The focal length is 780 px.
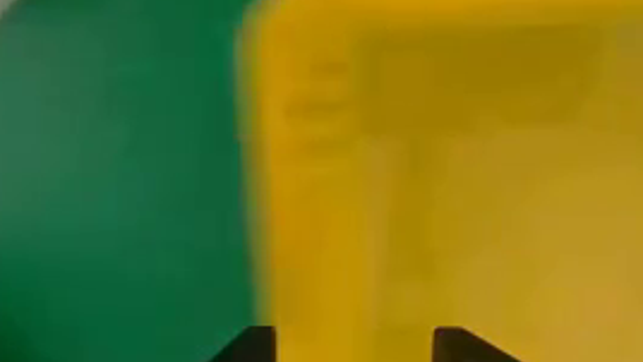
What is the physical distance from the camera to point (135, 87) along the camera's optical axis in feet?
0.576

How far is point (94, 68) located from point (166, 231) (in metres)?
0.043

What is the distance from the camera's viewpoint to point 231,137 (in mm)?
181

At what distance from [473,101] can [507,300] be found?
0.050m

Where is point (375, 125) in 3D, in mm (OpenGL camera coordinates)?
(11, 12, -168)

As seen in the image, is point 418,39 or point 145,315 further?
point 145,315

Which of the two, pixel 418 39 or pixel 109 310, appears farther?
pixel 109 310

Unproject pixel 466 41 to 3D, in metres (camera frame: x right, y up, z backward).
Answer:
(0.029, 0.028, -0.163)

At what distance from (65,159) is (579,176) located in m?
0.118

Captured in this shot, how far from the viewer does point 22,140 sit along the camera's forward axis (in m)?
0.179

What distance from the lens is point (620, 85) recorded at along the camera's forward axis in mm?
169

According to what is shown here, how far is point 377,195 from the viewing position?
17.4 cm

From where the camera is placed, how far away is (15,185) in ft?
0.600

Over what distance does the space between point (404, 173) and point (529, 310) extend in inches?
1.85

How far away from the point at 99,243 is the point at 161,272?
0.017 m

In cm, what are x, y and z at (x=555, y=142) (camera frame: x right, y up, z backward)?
(5.1, 0.8, -17.3)

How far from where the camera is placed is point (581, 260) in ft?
0.601

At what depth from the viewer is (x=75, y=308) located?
19.6 cm

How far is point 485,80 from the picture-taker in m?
0.166

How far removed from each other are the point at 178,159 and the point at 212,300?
0.039 meters
